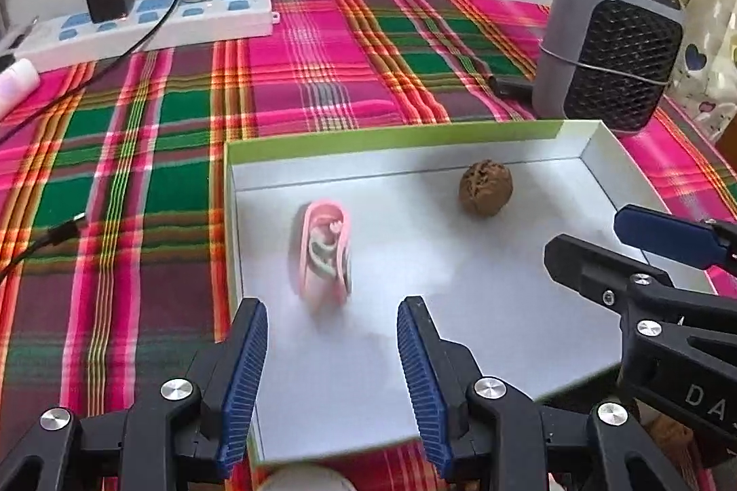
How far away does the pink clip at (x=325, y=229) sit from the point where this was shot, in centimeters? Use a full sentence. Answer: From the lens, the pink clip at (x=325, y=229) is about 19.1 centimeters away.
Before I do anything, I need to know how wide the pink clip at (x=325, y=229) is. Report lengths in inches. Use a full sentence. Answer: The estimated width of the pink clip at (x=325, y=229) is 0.9 inches.
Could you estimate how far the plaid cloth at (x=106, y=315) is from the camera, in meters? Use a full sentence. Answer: In camera coordinates, the plaid cloth at (x=106, y=315) has a depth of 0.173 meters.
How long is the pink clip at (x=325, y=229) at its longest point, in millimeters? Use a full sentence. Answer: The real-world length of the pink clip at (x=325, y=229) comes to approximately 47 millimeters.
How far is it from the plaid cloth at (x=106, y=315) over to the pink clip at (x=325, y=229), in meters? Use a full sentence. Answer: The segment joining the plaid cloth at (x=106, y=315) and the pink clip at (x=325, y=229) has a length of 0.113 meters.
